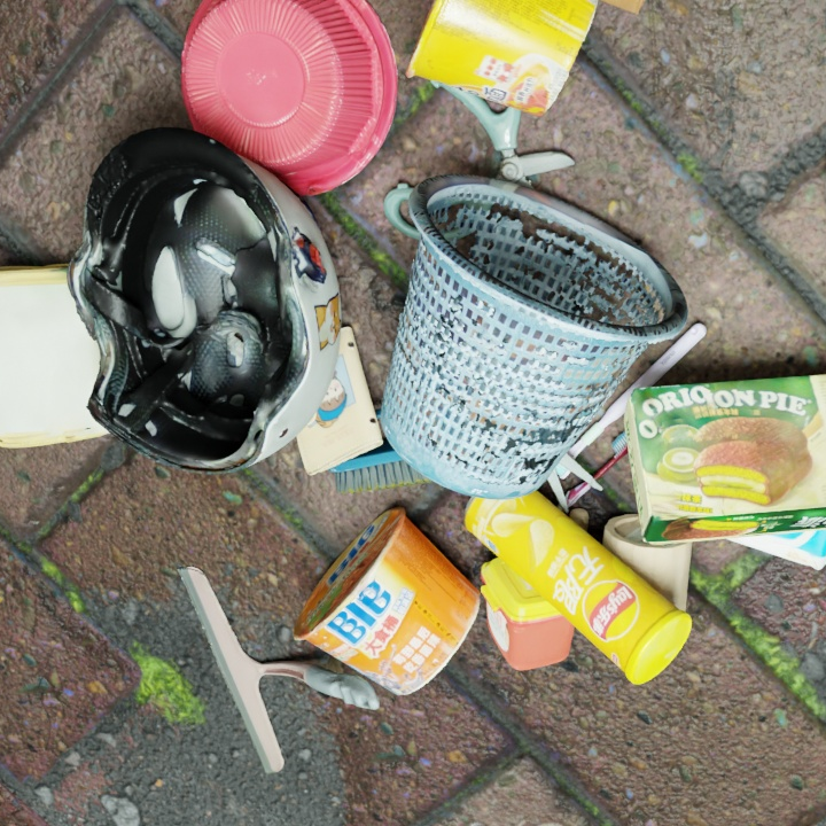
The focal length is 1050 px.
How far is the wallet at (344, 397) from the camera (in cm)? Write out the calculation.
Edges: (341, 327), (376, 448)
True size across the view ≈ 11.4 cm
Size in the image = √((376 - 341)² + (448 - 327)²) = 126 px
Depth = focal length × true size / size in the image = 1050 × 11.4 / 126 = 95.0 cm
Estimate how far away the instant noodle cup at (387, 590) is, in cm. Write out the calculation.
Edges: (403, 509), (301, 640)
True size across the view ≈ 15.2 cm
Size in the image = √((403 - 301)² + (640 - 509)²) = 166 px
Depth = focal length × true size / size in the image = 1050 × 15.2 / 166 = 96.1 cm
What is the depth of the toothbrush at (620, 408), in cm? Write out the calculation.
Edges: (698, 322), (573, 473)
True size across the view ≈ 17.3 cm
Size in the image = √((698 - 573)² + (473 - 322)²) = 196 px
Depth = focal length × true size / size in the image = 1050 × 17.3 / 196 = 92.7 cm
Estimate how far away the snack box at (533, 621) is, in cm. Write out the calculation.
Edges: (480, 570), (569, 654)
True size across the view ≈ 11.2 cm
Size in the image = √((569 - 480)² + (654 - 570)²) = 122 px
Depth = focal length × true size / size in the image = 1050 × 11.2 / 122 = 96.4 cm
